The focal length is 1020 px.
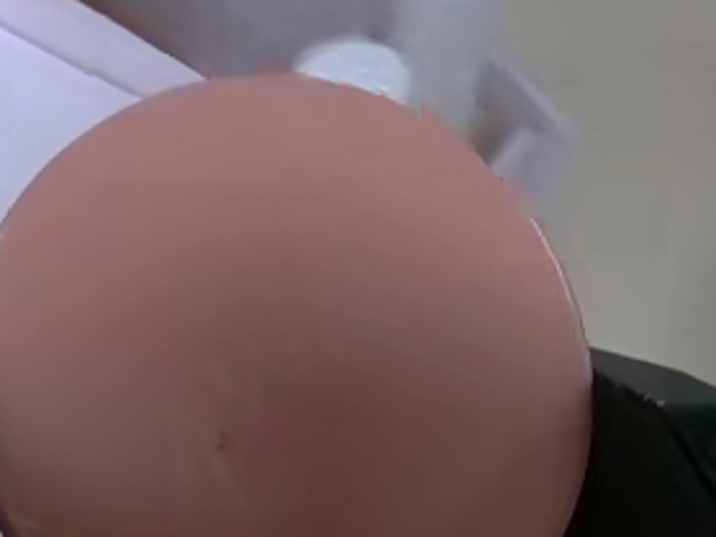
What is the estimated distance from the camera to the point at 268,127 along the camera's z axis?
9.2cm

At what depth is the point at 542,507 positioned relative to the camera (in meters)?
0.088

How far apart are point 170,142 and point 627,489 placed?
48 mm

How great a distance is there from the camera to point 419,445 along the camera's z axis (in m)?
0.085

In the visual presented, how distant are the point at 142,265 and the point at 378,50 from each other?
0.459ft

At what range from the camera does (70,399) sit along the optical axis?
0.082 metres

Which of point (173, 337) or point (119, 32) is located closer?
point (173, 337)

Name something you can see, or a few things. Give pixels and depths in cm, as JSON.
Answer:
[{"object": "pink makeup sponge", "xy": [281, 378], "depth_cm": 8.3}]

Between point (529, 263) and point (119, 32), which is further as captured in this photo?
point (119, 32)

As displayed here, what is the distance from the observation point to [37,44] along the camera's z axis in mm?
198

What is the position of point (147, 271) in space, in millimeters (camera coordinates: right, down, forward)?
(-18, 0, 85)

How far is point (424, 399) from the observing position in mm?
85

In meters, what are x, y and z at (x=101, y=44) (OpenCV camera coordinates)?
(-0.049, -0.043, 0.192)

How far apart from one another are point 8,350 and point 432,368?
0.036 meters

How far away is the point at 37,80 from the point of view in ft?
0.631

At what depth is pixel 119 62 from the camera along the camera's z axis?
0.629ft
